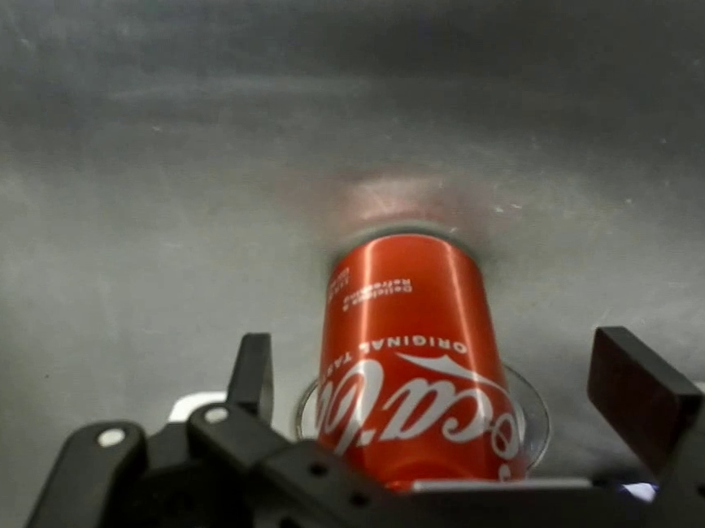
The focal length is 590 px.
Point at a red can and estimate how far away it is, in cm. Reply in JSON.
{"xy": [407, 348], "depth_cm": 15.9}
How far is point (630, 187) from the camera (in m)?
0.186
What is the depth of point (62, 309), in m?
0.225
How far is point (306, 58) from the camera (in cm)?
16.7
